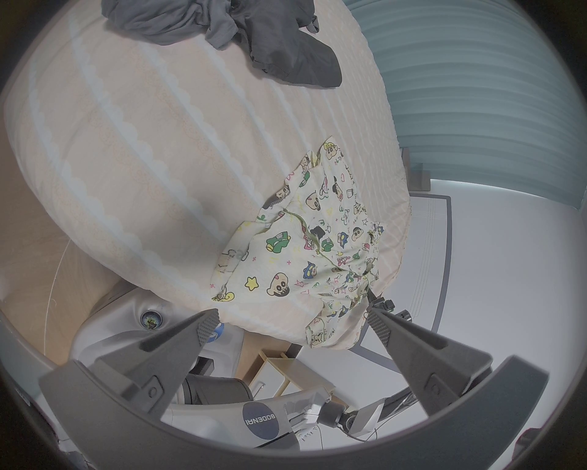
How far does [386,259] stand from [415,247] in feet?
1.847

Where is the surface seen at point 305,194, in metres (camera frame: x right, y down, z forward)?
(0.022, -0.074, 0.282)

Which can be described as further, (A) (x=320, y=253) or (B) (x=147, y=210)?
(A) (x=320, y=253)

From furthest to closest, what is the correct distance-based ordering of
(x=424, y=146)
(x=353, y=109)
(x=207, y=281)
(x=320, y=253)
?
(x=424, y=146), (x=353, y=109), (x=320, y=253), (x=207, y=281)

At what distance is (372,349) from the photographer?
0.778 m

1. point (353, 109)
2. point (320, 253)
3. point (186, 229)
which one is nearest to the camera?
point (186, 229)

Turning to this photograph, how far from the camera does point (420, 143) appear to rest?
1.144 m

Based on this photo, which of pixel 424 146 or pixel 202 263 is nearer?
pixel 202 263

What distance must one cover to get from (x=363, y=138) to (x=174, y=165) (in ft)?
1.888

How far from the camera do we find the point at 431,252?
3.087ft

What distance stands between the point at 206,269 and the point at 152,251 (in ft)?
0.230

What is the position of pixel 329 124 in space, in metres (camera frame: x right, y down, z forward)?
(0.087, -0.266, 0.327)

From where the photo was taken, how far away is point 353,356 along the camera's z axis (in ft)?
2.656

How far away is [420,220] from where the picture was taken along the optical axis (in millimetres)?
1120

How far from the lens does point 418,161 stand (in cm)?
131.5

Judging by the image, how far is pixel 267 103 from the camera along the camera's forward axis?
0.210 metres

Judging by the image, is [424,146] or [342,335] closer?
[342,335]

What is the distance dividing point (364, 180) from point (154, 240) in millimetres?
581

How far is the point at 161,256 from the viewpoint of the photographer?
0.492ft

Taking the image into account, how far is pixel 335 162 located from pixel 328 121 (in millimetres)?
102

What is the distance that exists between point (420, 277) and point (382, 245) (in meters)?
0.522

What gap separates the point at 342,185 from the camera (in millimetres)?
389

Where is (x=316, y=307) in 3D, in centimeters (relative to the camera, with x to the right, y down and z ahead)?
(6.3, 19.1, 39.6)
